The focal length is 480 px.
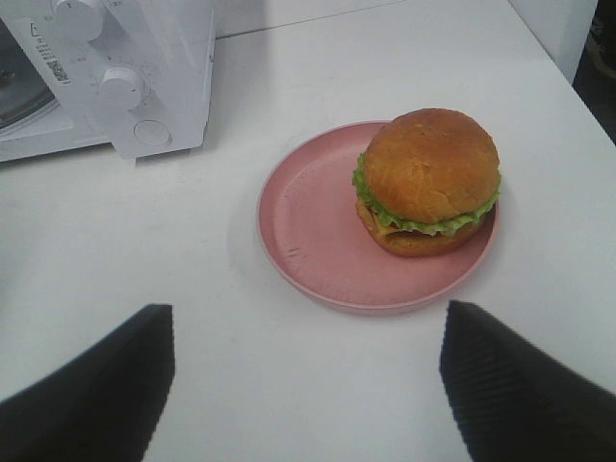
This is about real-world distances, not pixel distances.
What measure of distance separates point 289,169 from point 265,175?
3.2 cm

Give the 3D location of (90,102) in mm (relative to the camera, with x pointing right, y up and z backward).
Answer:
(-207, 104, -462)

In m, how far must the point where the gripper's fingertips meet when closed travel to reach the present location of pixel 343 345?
0.258

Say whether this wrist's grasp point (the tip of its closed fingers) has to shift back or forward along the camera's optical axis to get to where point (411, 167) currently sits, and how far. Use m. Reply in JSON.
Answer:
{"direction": "forward", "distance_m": 0.230}

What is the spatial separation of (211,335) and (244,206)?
136 millimetres

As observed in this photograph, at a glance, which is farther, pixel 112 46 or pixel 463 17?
pixel 463 17

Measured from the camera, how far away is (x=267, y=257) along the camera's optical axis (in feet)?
1.417

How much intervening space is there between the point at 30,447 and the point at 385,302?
335 millimetres

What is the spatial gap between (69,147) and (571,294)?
19.52 inches

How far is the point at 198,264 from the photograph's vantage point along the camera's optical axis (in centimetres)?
43.9

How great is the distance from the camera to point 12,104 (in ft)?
1.855

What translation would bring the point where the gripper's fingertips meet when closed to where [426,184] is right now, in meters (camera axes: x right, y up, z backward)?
(0.086, 0.051, -0.229)

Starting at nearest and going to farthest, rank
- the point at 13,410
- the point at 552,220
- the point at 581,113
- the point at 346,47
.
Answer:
the point at 13,410
the point at 552,220
the point at 581,113
the point at 346,47

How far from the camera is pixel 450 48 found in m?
0.589

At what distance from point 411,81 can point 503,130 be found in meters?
0.127

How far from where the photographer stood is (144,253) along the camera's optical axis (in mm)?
458

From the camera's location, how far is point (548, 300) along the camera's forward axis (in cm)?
36.5

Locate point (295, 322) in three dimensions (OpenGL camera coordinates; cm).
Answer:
(-1.1, -8.9, -38.5)

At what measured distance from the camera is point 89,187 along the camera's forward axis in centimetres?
53.0

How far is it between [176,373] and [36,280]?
0.609 ft

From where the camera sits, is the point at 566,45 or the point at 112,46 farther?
the point at 566,45

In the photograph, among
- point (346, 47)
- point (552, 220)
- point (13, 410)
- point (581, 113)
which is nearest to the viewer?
point (13, 410)

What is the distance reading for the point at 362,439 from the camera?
1.061 feet

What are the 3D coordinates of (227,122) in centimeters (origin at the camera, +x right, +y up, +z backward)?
(-9.5, 10.5, -56.5)

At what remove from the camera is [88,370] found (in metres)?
0.085

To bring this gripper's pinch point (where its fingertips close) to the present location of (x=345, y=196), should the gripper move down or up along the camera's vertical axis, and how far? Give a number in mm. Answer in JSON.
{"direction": "up", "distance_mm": 46}

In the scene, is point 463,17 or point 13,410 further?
point 463,17
